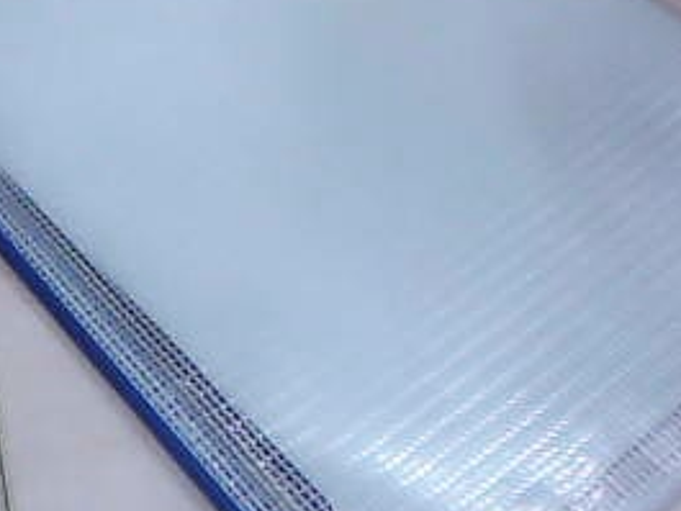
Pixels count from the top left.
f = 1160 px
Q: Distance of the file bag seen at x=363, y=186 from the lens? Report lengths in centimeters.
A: 39.0 centimeters.
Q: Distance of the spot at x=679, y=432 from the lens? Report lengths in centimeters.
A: 34.6 centimeters.
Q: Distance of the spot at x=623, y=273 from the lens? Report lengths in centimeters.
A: 37.6 centimeters.
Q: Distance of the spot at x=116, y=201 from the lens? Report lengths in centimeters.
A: 38.3 centimeters.
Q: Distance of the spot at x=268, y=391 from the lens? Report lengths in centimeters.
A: 34.6 centimeters.
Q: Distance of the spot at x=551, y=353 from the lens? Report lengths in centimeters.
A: 35.9 centimeters.
